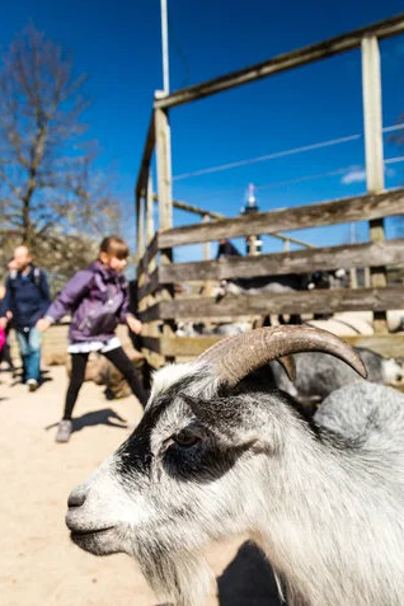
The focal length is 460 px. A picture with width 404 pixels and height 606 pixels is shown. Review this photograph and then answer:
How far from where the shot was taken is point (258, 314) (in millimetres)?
4600

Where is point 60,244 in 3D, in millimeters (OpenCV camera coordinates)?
(-6086, -2499, 20153)

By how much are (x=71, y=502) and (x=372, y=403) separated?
1698 mm

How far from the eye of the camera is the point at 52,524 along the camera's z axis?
300cm

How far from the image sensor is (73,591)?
2300mm

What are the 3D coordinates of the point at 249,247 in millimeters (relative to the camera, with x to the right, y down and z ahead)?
(985, -1146, 9582)

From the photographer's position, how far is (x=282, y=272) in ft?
14.7

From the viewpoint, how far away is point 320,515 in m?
1.40

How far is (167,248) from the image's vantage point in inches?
209

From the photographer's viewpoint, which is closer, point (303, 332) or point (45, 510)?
point (303, 332)

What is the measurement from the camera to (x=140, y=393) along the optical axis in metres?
4.74

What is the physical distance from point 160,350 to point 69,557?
2.97 meters

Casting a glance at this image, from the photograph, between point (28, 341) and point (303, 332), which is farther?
point (28, 341)

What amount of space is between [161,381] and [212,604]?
1.38 m

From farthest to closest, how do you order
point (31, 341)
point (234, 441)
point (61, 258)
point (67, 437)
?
point (61, 258) → point (31, 341) → point (67, 437) → point (234, 441)

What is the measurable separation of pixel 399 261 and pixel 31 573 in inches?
137

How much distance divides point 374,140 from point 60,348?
350 inches

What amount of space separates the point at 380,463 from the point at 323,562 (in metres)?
0.46

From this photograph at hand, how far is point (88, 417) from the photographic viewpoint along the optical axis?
5738mm

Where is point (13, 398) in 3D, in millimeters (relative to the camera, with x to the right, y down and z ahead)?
(-2910, 1474, 7141)

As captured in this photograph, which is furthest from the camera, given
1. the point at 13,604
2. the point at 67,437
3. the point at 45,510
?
the point at 67,437

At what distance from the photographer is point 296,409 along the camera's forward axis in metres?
1.57

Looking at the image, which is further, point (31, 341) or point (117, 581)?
point (31, 341)
